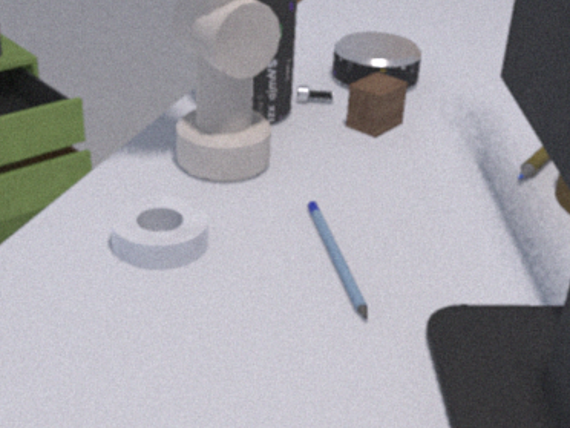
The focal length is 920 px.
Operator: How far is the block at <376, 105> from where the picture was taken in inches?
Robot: The estimated depth of the block at <376, 105> from the camera is 30.8 in.
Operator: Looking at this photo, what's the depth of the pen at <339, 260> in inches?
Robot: The pen at <339, 260> has a depth from the camera of 24.2 in.
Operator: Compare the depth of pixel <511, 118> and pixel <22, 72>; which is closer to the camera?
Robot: Looking at pixel <511, 118> and pixel <22, 72>, the camera sits closer to pixel <511, 118>.
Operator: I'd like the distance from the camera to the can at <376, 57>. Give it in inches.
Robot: From the viewpoint of this photo, the can at <376, 57> is 34.0 in away.
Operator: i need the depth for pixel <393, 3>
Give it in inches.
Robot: Relative to the camera, pixel <393, 3> sits at a depth of 44.1 in.
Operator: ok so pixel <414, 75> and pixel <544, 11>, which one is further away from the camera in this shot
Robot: Out of pixel <414, 75> and pixel <544, 11>, the one further from the camera is pixel <414, 75>.
